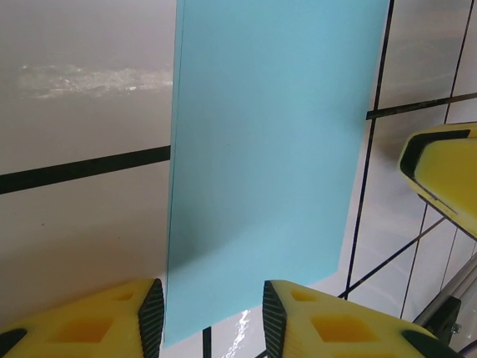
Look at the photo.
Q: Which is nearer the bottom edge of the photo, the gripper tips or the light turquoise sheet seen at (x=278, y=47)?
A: the gripper tips
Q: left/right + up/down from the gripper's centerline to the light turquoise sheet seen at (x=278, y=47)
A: right 2.0 centimetres, up 6.2 centimetres
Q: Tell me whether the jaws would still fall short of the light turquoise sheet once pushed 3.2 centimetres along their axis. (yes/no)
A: yes
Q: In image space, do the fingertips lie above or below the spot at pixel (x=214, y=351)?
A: above
